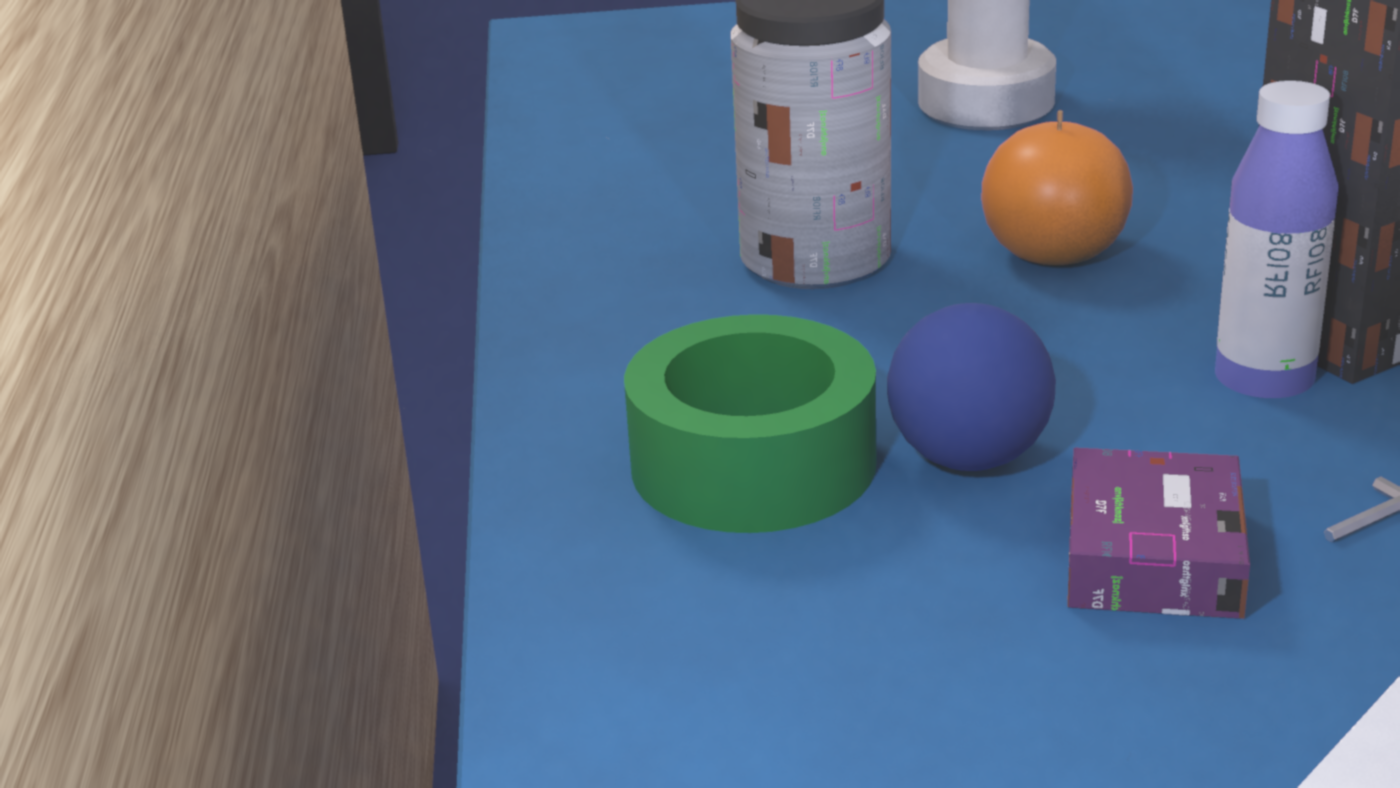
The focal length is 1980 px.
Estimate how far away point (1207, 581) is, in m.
0.78
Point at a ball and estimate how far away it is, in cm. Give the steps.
Pixel: (971, 386)
Edges: (887, 387), (1055, 387)
Apparent size = 1055 - 887 = 168 px
Actual size ≈ 7.2 cm
Depth = focal length * actual size / apparent size = 1980 * 7.2 / 168 = 84.9 cm
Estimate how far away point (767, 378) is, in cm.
92.3
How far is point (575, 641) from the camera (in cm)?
79.3
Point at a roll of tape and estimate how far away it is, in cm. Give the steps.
Pixel: (751, 452)
Edges: (627, 424), (875, 422)
Apparent size = sqrt((875 - 627)^2 + (424 - 422)^2) = 248 px
Actual size ≈ 10.8 cm
Depth = focal length * actual size / apparent size = 1980 * 10.8 / 248 = 86.2 cm
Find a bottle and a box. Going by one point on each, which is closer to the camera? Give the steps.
Bottle: at (1278, 247), depth ≈ 89.3 cm
Box: at (1158, 533), depth ≈ 79.1 cm
Depths: 79.1 < 89.3
Closer to the camera: box
